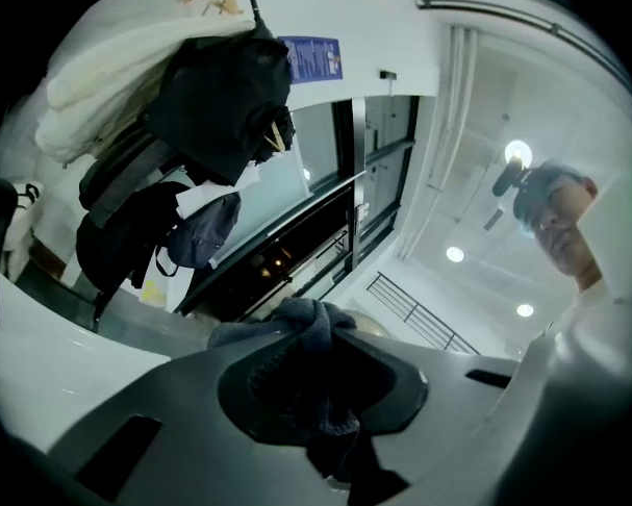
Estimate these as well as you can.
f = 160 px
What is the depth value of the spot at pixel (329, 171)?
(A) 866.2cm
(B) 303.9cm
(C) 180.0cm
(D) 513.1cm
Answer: C
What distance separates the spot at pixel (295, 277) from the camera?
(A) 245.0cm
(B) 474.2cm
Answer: A
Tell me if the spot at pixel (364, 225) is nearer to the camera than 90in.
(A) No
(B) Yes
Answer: A
